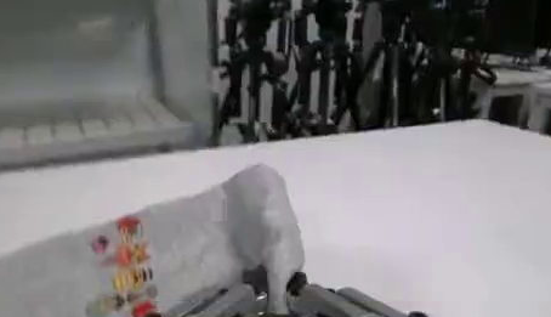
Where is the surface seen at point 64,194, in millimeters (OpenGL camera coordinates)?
(-240, -41, -438)

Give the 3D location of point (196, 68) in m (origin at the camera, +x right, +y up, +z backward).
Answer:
(-0.182, 0.204, -0.914)

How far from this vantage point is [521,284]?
0.322m

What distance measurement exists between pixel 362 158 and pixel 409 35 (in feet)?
3.347

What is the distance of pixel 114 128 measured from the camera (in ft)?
3.072

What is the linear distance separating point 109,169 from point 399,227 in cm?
36.5

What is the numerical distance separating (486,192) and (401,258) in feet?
0.685

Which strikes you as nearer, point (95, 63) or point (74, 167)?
point (74, 167)

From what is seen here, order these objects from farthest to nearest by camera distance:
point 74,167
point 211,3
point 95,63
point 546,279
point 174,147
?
point 95,63, point 174,147, point 211,3, point 74,167, point 546,279

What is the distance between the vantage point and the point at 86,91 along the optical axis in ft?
3.817

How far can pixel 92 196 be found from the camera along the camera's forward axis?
43.9 centimetres

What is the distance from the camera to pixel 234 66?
48.41 inches

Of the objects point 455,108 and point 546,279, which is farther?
point 455,108

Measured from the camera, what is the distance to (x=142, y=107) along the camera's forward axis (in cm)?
112.1

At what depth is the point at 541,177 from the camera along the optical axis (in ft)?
1.792

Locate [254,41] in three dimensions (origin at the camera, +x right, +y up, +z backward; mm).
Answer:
(-62, 326, -1144)

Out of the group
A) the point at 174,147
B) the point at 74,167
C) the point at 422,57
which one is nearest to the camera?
the point at 74,167

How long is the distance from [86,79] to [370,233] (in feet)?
3.444

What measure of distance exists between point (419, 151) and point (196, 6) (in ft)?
1.805

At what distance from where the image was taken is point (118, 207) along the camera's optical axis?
417 mm

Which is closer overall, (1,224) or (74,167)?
(1,224)

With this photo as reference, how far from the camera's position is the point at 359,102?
58.37 inches

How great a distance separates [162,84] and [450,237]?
965 millimetres
